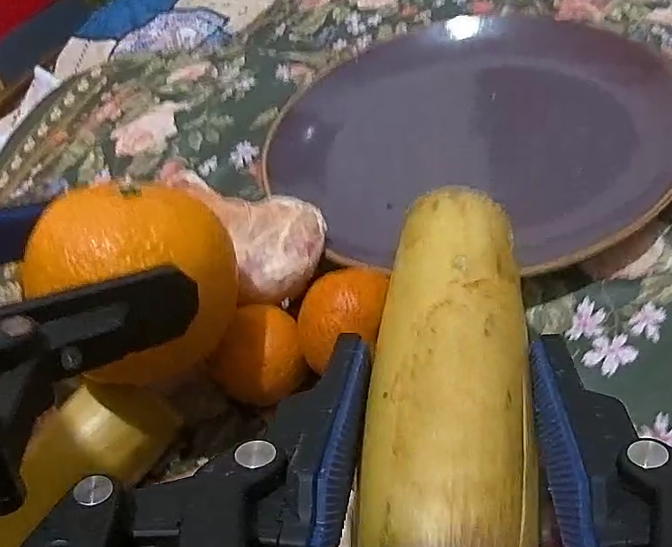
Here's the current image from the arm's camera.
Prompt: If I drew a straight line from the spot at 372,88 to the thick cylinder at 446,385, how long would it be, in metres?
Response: 0.218 m

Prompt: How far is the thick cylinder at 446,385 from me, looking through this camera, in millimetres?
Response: 96 mm

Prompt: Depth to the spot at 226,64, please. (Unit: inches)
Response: 13.7 in

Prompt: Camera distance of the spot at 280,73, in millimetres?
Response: 330 mm

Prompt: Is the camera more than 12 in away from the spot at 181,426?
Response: nope

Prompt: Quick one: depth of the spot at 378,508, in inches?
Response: 3.5 in

